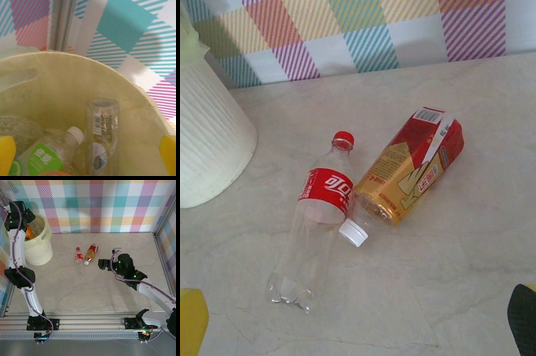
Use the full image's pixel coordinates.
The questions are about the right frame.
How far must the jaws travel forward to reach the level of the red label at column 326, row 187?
approximately 0.258 m
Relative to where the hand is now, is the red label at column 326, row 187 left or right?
left
